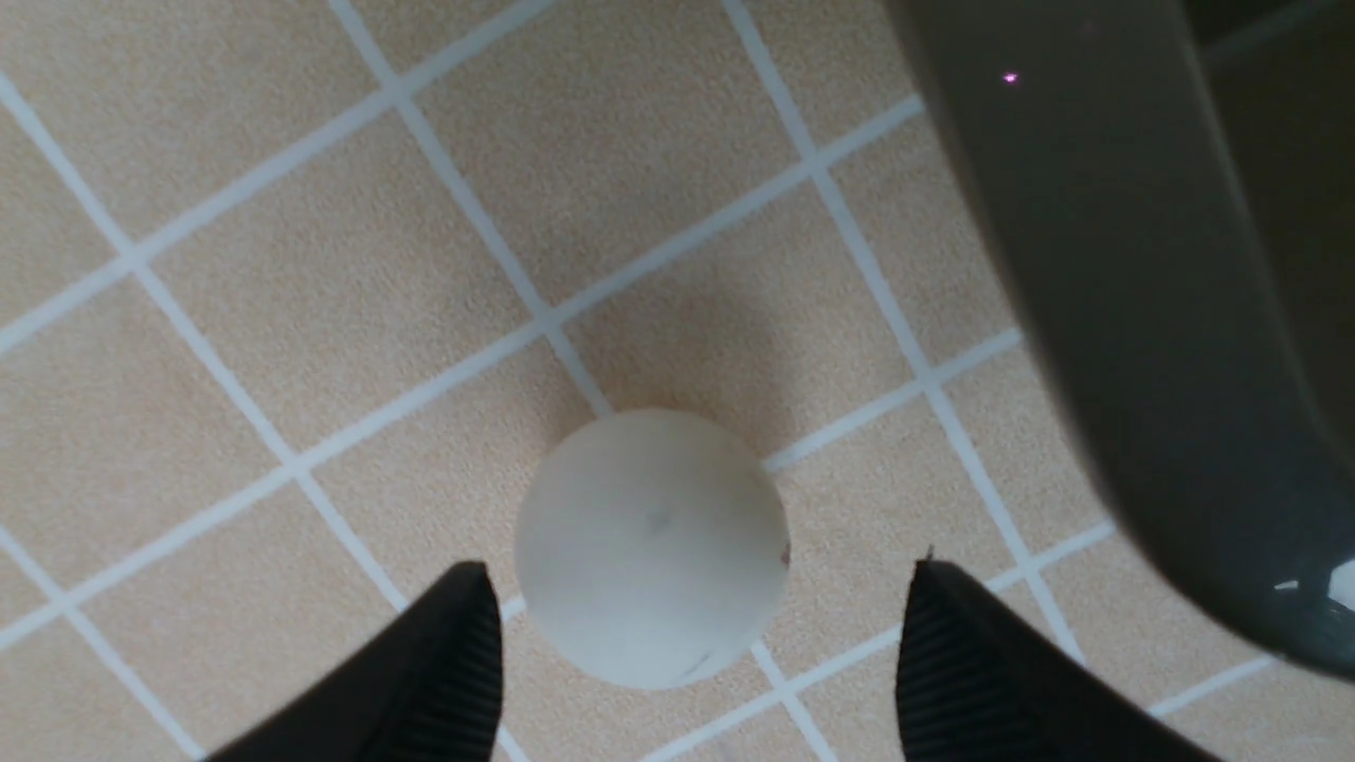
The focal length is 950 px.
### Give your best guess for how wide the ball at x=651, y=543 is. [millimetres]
36 mm.

